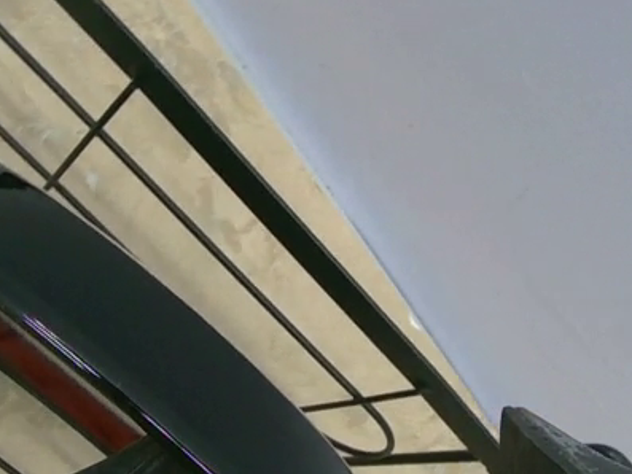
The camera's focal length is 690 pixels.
how far is pixel <406, 228> from pixel <183, 290> in real life
a. 87 millimeters b. 135 millimeters
b
Calculate the distance from pixel <293, 115> to pixel <389, 163>.
a. 16 millimeters b. 126 millimeters c. 64 millimeters d. 32 millimeters
c
Measure the straight-line distance from pixel <105, 318> to pixel <390, 439>.
a. 438 millimeters b. 289 millimeters
b
Compare pixel <293, 115> with pixel <183, 290>: which one is closer to the camera?
a. pixel <293, 115> b. pixel <183, 290>
b
How far from the camera would you say pixel <105, 318> is?
a. 21 millimeters b. 69 millimeters c. 39 millimeters d. 124 millimeters
d
So how far away from us is pixel <27, 398> in this picture?
a. 87 millimeters b. 299 millimeters c. 555 millimeters d. 161 millimeters
b
Give the depth of pixel <389, 163> relative to the camera.
a. 798 millimeters b. 92 millimeters c. 388 millimeters d. 189 millimeters
c
